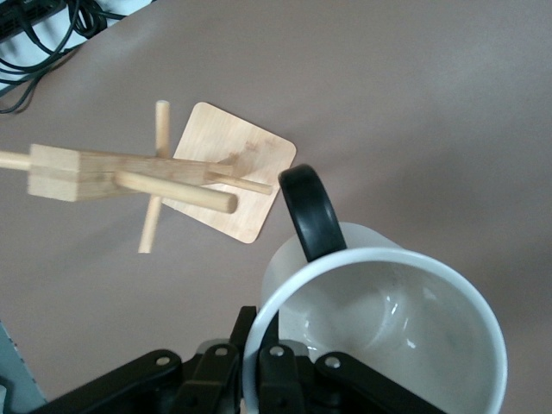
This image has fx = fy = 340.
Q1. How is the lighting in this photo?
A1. Fairly dim, with soft shadows

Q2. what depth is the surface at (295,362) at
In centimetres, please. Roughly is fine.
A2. 11 cm

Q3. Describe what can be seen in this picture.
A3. A black gripper is at the rim of a white mug with a black handle, next to a wooden stand with pegs on a plain greyish-brown surface, with some black cables in the corner.

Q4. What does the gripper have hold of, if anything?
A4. A white mug, by its rim

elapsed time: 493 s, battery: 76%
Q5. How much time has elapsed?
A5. 493 s

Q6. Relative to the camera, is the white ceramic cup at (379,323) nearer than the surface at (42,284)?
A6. yep

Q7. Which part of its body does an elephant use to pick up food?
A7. An elephant uses its trunk to pick up food.

